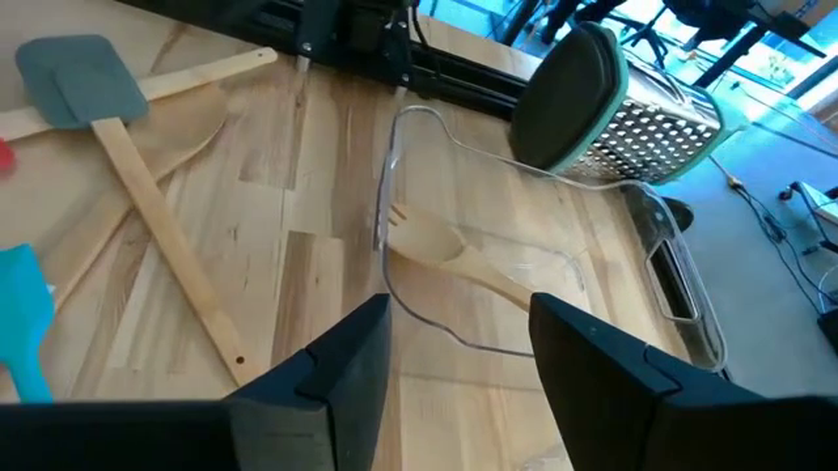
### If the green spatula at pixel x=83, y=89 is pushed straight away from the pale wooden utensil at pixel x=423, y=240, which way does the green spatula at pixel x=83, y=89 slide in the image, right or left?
Left

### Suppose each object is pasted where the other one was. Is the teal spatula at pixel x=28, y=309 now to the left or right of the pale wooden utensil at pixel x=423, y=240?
Right

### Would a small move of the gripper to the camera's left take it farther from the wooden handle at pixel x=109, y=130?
No

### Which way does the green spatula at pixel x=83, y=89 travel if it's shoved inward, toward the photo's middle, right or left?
Right

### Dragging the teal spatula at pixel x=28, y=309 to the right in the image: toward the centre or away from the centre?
Toward the centre

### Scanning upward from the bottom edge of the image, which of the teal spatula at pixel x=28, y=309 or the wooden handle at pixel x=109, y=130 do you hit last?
The wooden handle

